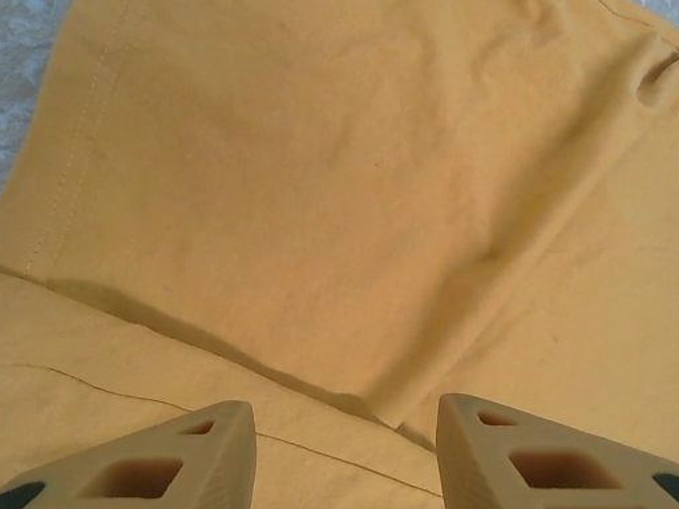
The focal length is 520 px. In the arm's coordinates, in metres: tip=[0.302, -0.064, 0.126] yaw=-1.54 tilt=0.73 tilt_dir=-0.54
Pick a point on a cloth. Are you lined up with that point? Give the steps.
Cloth: pixel (316, 156)
Going straight down, the gripper lands at: (212, 360)
Error right in the picture ≈ 0.040 m
Error up in the picture ≈ 0.082 m
Picture right, in the arm's axes = (cos(yaw), sin(yaw)) = (cos(-1.54), sin(-1.54)) = (0.031, -1.000)
Picture up, in the arm's axes = (-sin(yaw), cos(yaw)) = (1.000, 0.031)
Move = error right · picture right + error up · picture up = 0.040 · (0.031, -1.000) + 0.082 · (1.000, 0.031) = (0.083, -0.037) m
Target = tip + move = (0.302, -0.064) + (0.083, -0.037) = (0.385, -0.101) m
Distance to move = √(0.083² + (-0.037)²) = 0.091 m
Lined up (within 0.02 m)? 0.091 ≥ 0.02, so no
